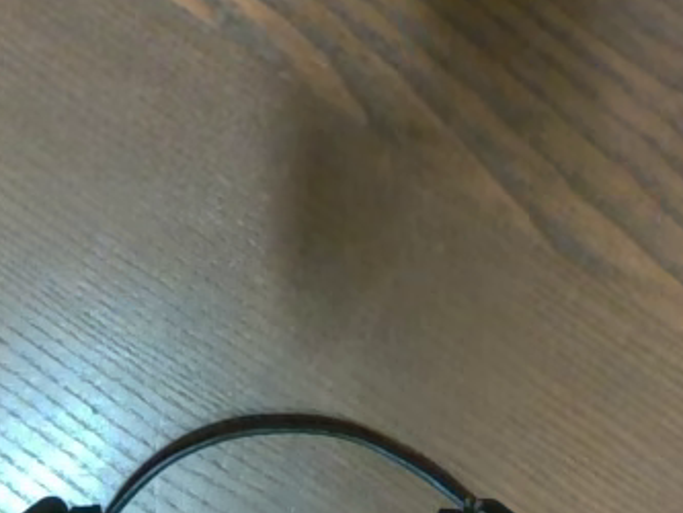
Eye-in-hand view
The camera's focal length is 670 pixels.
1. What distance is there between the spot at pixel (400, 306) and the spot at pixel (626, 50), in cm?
11.8cm.
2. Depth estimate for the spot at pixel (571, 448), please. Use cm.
24.4cm.
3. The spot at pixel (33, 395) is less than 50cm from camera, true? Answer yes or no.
Yes.
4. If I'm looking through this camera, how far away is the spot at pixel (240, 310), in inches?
8.8in.
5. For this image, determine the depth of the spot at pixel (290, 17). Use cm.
22.7cm.
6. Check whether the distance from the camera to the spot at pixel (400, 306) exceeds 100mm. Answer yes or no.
Yes.
